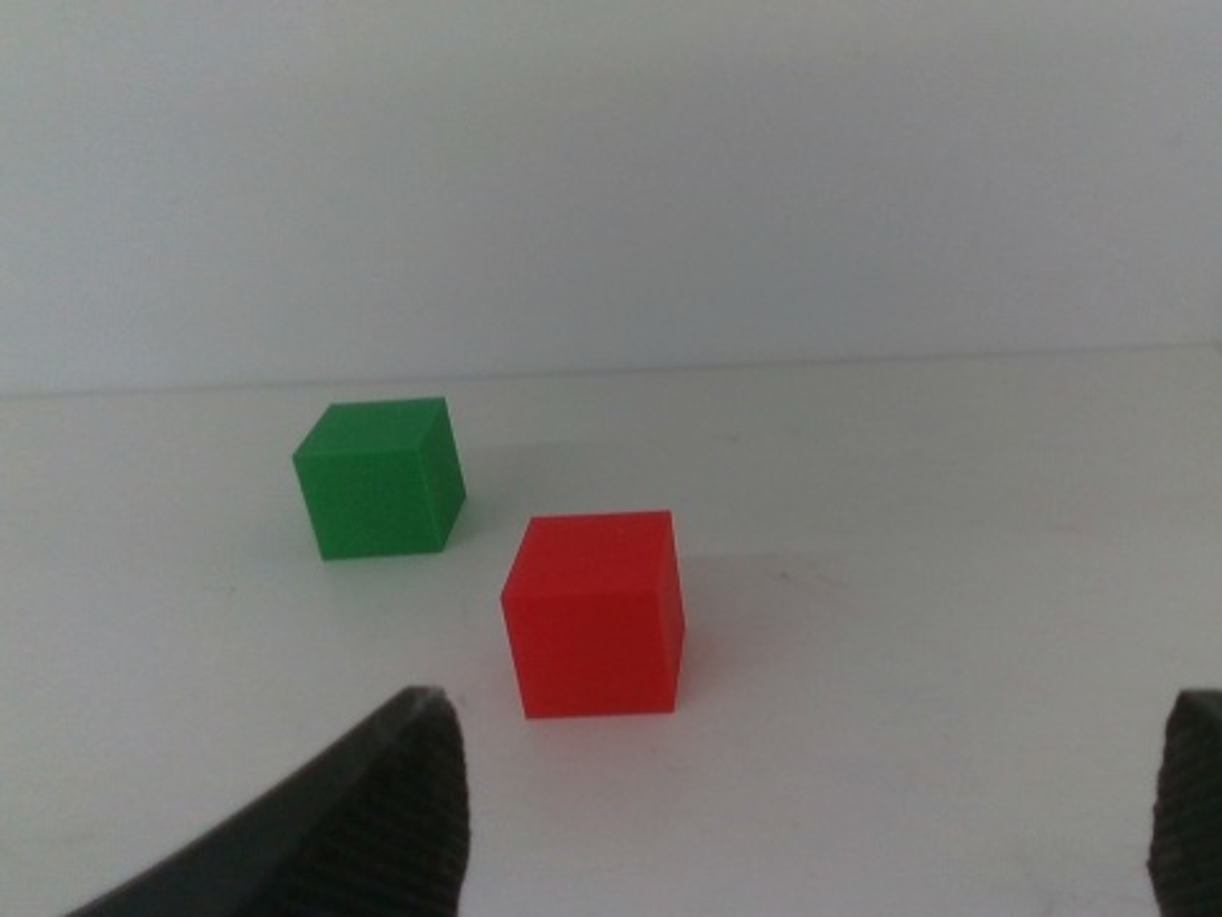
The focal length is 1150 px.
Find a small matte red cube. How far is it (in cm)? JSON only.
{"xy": [594, 617], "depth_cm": 37.0}
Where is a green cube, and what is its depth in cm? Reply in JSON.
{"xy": [383, 477], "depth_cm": 47.4}
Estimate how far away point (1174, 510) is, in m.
0.491
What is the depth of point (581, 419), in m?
0.596
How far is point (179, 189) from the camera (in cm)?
62.8
